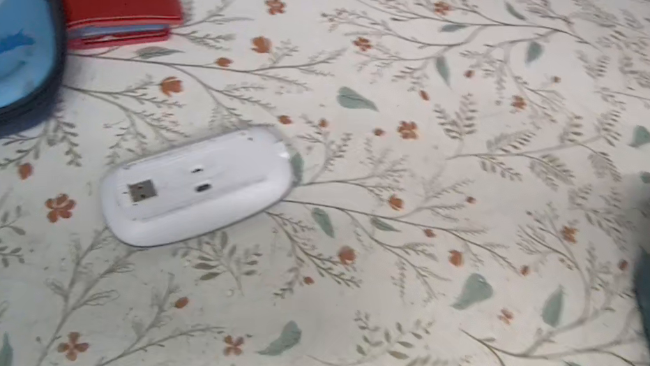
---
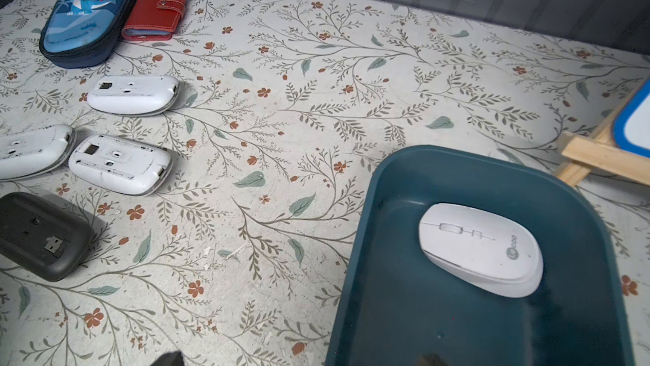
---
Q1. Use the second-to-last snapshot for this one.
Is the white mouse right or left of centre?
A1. left

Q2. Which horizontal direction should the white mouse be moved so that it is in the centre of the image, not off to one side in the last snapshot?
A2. left

